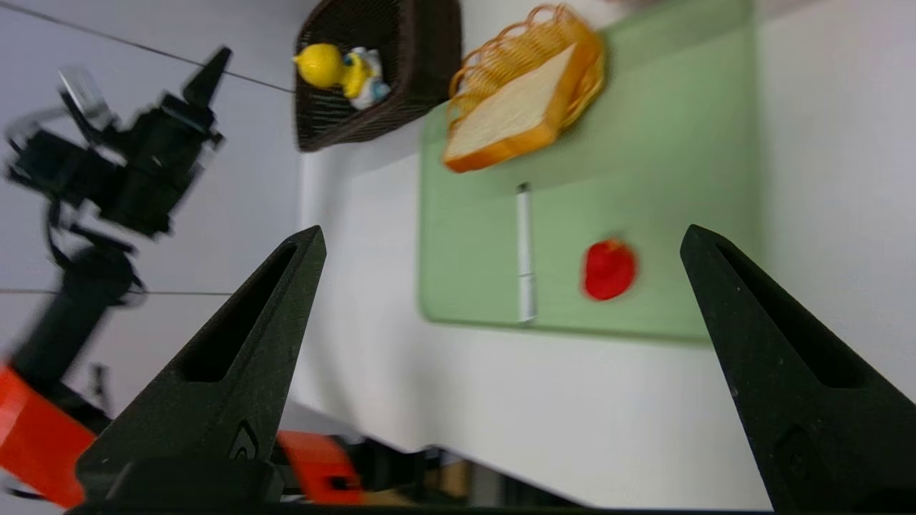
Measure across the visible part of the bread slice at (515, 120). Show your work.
Physical span ≈ 13.1 cm
Edges: (444, 163), (577, 84)
Span in pixels = √((577 - 444)² + (163 - 84)²) = 155 px
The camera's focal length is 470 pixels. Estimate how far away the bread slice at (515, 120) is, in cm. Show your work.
Distance = focal length × physical span / span in pixels = 470 × 13.1 / 155 = 39.7 cm
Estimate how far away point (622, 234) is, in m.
0.383
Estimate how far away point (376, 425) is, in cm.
64.3
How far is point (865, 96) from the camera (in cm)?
27.3
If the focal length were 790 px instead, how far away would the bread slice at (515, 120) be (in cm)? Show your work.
Distance = focal length × physical span / span in pixels = 790 × 13.1 / 155 = 66.8 cm
